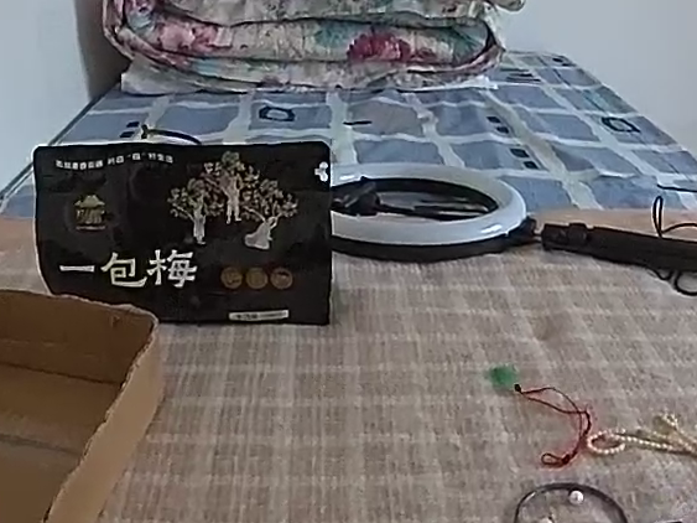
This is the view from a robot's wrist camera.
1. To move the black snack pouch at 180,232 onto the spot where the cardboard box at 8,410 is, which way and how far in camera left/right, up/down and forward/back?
109mm to the left, 130mm down and 93mm back
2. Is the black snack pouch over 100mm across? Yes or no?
yes
